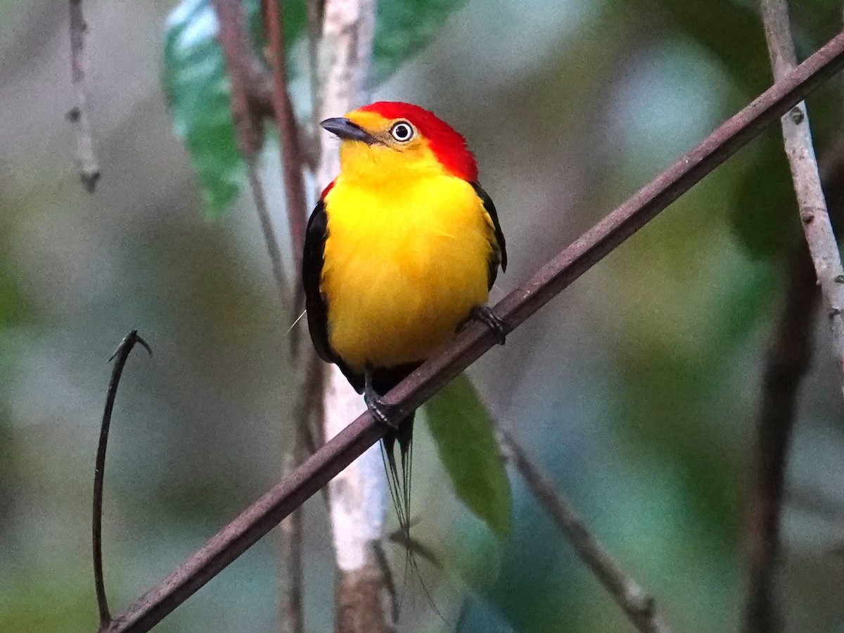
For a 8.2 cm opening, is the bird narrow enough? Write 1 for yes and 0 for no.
1
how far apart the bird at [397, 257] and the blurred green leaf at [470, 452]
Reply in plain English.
Measured in 3D, the distance from the bird at [397, 257] to the blurred green leaf at [470, 452] is 5.3 cm.
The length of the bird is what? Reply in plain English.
The object referred to as the bird is roughly 10.6 cm long.
